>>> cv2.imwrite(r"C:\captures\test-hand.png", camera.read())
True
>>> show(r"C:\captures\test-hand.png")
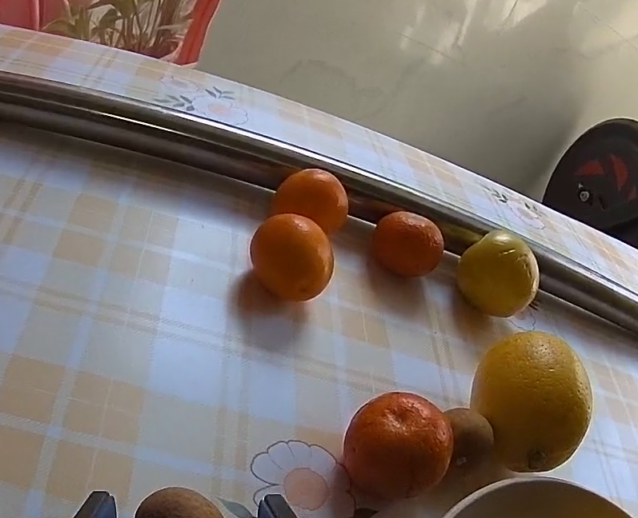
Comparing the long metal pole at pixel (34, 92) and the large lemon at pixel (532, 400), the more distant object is the long metal pole.
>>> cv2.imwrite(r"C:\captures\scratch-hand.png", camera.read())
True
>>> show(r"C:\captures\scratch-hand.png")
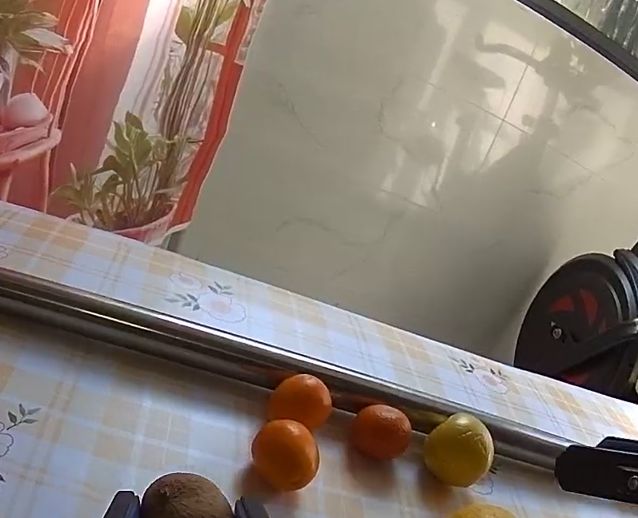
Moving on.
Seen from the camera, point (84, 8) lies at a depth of 27.9 in.
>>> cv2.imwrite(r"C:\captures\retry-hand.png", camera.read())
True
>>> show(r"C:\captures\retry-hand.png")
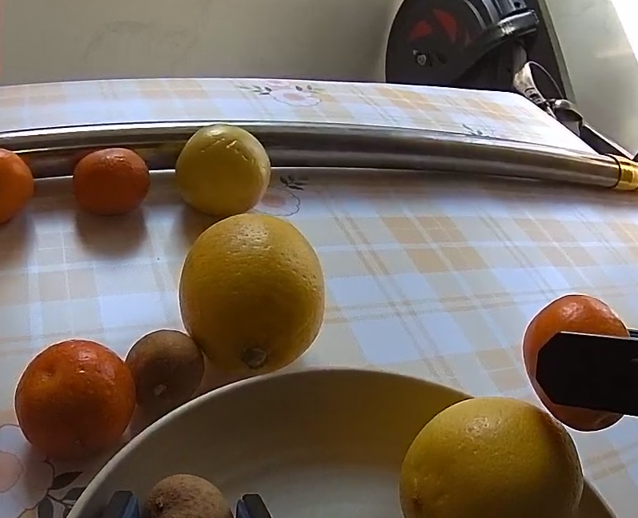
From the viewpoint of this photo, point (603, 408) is 5.5 in away.
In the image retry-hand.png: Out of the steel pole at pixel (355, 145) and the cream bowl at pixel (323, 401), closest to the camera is the cream bowl.
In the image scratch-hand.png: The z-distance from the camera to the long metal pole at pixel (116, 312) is 13.5 in.
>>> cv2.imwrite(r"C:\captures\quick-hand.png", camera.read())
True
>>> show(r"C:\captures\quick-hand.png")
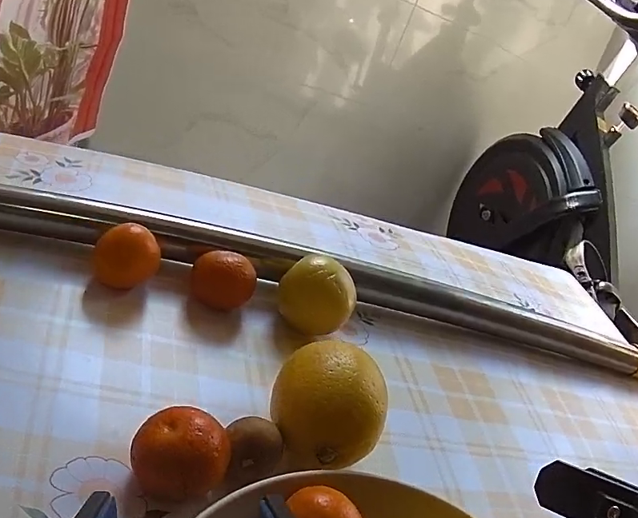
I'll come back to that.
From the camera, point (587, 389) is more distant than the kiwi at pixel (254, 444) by 8.8 in.
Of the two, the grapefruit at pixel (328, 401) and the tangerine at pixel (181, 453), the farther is the grapefruit.
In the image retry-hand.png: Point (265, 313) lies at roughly 7.8 in from the camera.
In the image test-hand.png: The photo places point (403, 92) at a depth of 57.4 in.
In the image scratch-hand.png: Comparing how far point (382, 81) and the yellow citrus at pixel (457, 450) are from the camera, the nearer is the yellow citrus at pixel (457, 450).
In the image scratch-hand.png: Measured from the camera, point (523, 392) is 22.0 in away.
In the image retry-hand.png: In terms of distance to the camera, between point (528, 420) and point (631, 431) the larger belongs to point (631, 431).
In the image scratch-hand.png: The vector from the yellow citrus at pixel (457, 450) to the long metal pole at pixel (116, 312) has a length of 9.0 in.
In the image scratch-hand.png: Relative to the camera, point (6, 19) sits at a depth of 23.4 in.
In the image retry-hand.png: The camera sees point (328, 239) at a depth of 12.3 in.
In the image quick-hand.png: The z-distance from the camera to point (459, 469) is 12.3 in.
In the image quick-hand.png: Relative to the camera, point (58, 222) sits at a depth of 12.9 in.
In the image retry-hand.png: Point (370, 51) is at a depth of 62.7 in.
